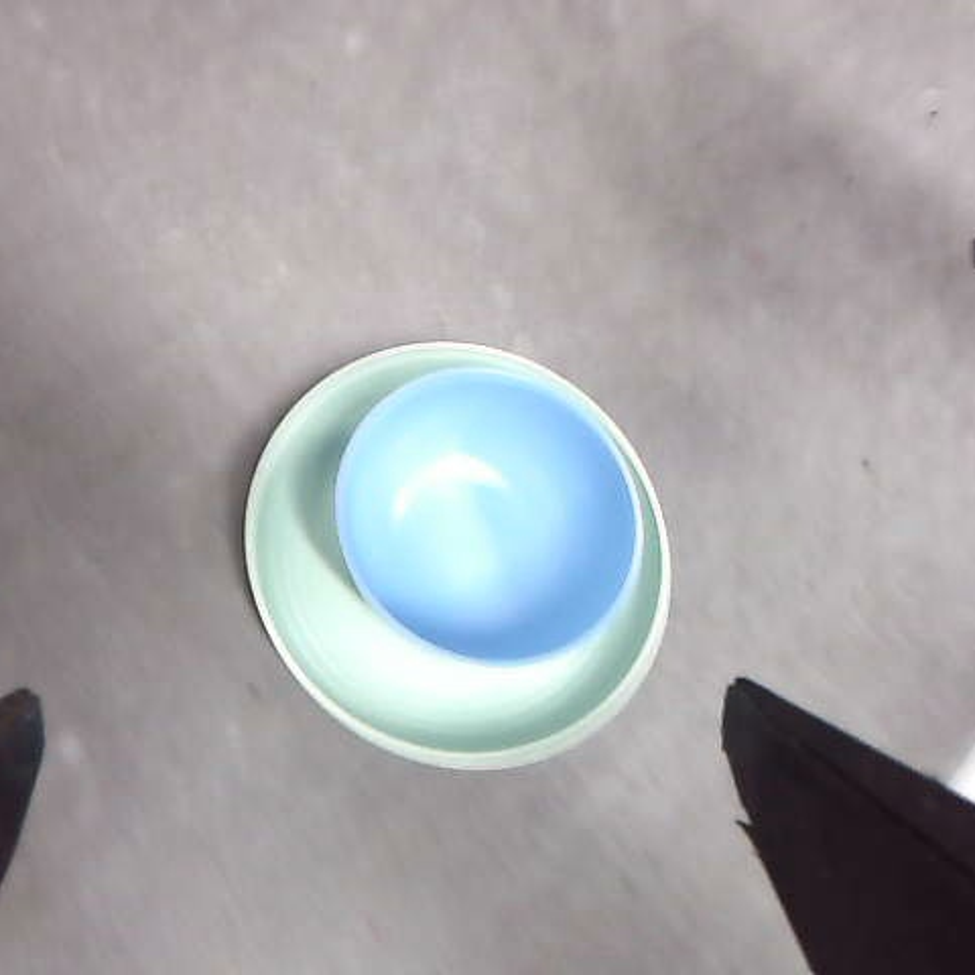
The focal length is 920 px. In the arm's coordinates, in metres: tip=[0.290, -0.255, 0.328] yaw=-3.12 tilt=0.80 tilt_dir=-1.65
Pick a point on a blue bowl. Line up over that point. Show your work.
Blue bowl: at (488, 510)
Spot straight below the gripper: (322, 855)
Error right in the image ~ 0.078 m
Error up in the image ~ 0.158 m
Image right, in the arm's axes = (cos(yaw), sin(yaw)) = (cos(-3.12), sin(-3.12)) = (-1.000, -0.022)
Image up, in the arm's axes = (-sin(yaw), cos(yaw)) = (0.022, -1.000)
Move = error right * image right + error up * image up = 0.078 * (-1.000, -0.022) + 0.158 * (0.022, -1.000) = (-0.075, -0.160) m
Goal = tip + move = (0.290, -0.255) + (-0.075, -0.160) = (0.215, -0.415) m
Length of the move = sqrt((-0.075)**2 + (-0.160)**2) = 0.177 m
Already lined up (within 0.02 m)? 0.177 >= 0.02, so no
